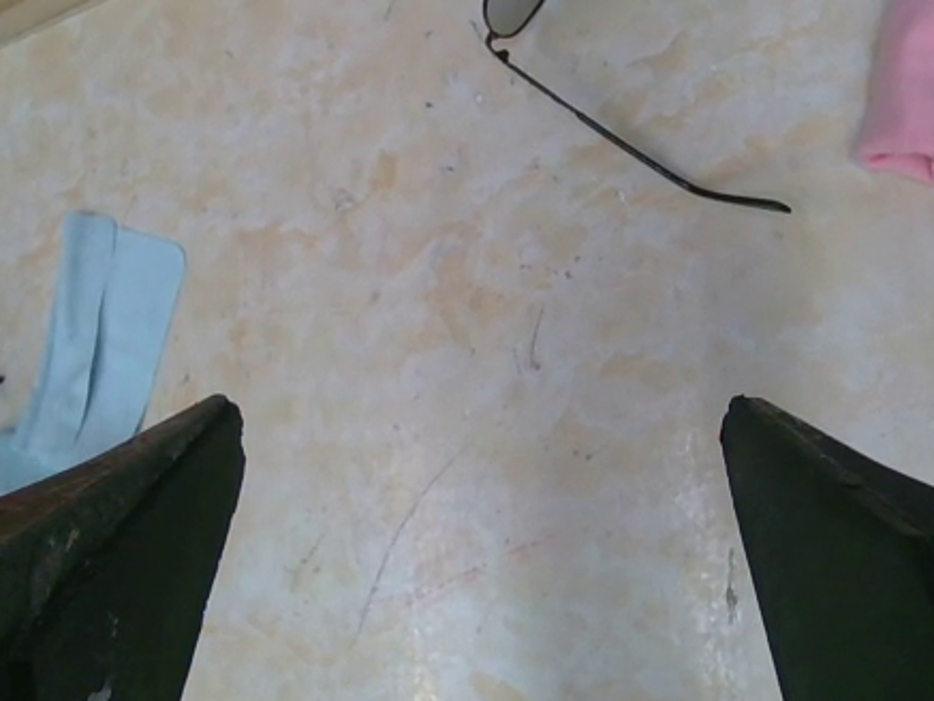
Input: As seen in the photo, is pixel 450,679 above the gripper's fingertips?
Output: No.
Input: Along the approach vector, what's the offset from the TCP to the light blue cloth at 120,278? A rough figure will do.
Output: Around 22 centimeters forward.
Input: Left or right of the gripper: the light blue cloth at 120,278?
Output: Left, judging by the image.
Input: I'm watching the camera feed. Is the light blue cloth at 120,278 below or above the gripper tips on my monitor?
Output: In the 2D image, the light blue cloth at 120,278 is above the gripper tips.
